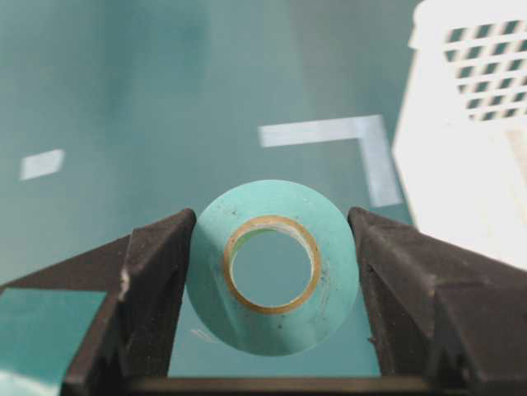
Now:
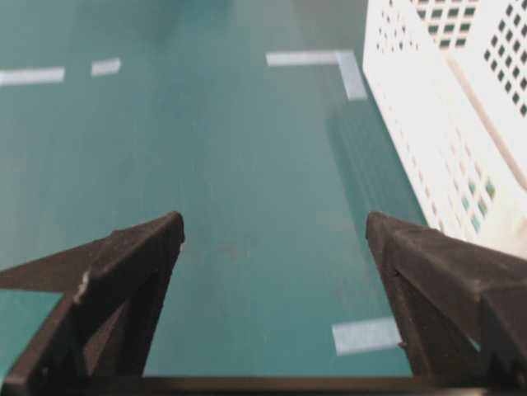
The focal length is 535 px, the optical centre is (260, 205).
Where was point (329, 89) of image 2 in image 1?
[349, 189]
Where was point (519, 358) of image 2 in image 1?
on the gripper
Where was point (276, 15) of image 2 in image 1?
[271, 52]
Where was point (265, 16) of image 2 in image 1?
[257, 55]
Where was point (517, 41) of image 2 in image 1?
out of view
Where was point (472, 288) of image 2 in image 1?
on the gripper
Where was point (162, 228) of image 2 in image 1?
on the gripper
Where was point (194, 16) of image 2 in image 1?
[160, 61]
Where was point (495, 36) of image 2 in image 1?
out of view
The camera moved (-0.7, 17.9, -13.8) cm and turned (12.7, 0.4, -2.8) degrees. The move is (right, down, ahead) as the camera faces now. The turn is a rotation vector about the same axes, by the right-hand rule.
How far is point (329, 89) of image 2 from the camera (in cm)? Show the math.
In image 1: (349, 189)
Lens distortion: small
Without the rotation = (349, 189) rotated by (-12.7, -0.4, 2.8) degrees = (345, 313)
Shift in y = 313 - 89 = 224 px
Pixels from centre = 313 - 205 = 108 px
Depth = (focal length * move down - pixels from centre * move ahead) / shift = (535 * 17.9 - 108 * (-13.8)) / 224 = (9576.5 - (-1490.4)) / 224 = 11066.9 / 224 = 49.4 cm
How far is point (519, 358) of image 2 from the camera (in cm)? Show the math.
In image 1: it moves with the camera, so can't triangulate
Depth by eye ≈ 7.7 cm
